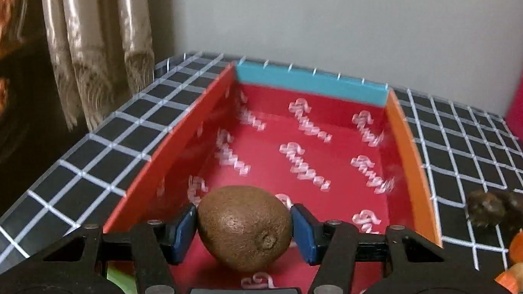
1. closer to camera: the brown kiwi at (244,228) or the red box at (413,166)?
brown kiwi
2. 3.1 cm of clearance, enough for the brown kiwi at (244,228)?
No.
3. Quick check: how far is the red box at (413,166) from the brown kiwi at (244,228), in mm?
130
